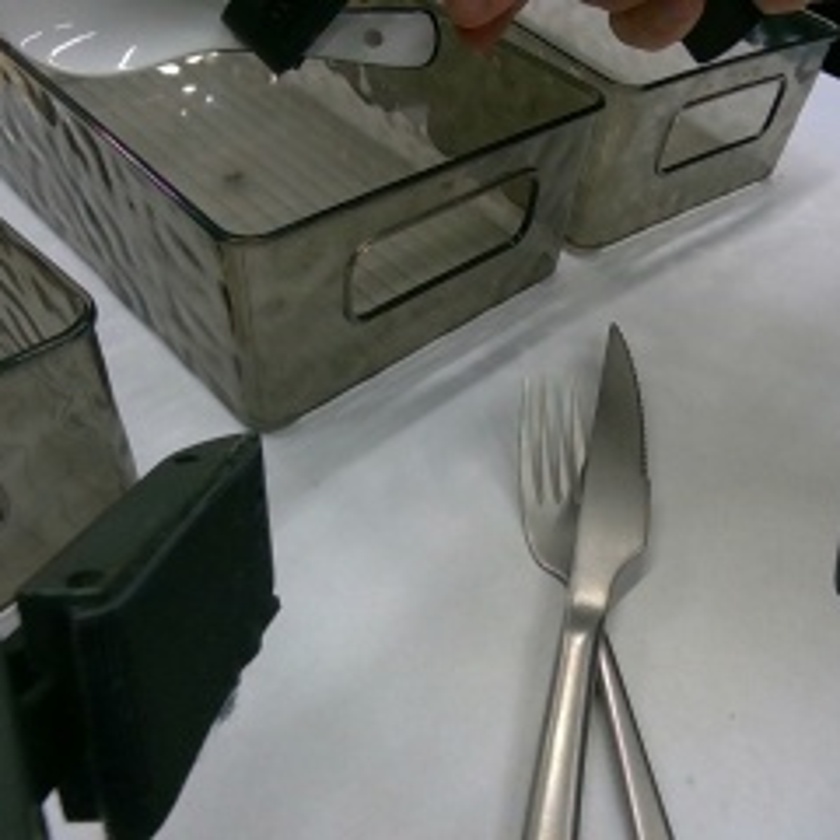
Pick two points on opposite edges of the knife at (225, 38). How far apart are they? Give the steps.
Physical size ≈ 12.5 cm
Opposite edges: (5, 38), (435, 38)
Size in the image = 435 − 5 = 430 px
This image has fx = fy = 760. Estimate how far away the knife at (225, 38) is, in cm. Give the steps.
Depth = focal length × physical size / size in the image = 760 × 12.5 / 430 = 22.1 cm
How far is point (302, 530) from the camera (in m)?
0.223
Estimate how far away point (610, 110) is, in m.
0.286
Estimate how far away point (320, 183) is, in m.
0.338
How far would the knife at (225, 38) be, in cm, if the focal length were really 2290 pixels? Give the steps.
Depth = focal length × physical size / size in the image = 2290 × 12.5 / 430 = 66.6 cm
